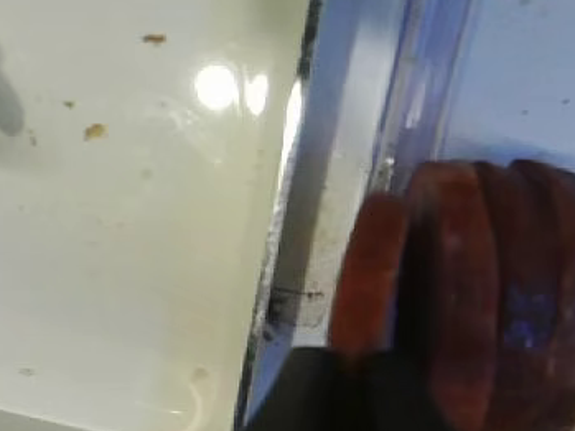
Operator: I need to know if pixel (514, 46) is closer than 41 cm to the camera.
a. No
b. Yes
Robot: b
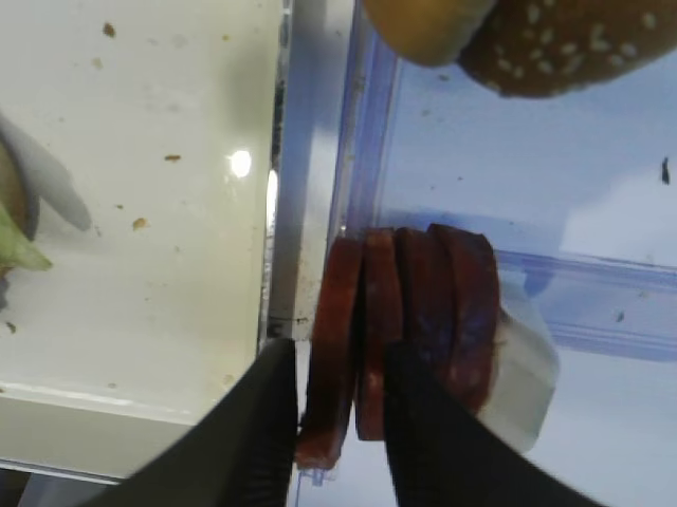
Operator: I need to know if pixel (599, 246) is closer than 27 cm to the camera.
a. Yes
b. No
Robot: a
